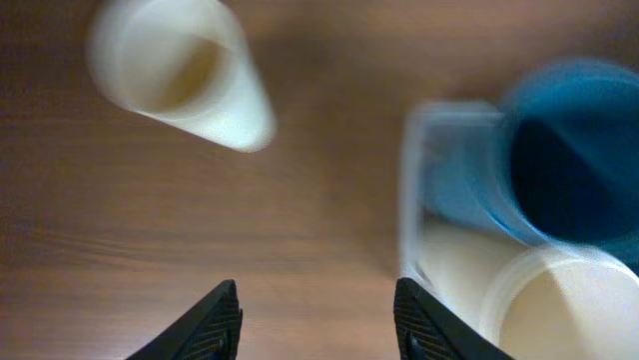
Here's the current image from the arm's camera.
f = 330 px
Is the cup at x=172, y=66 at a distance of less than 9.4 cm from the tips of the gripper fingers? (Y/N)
N
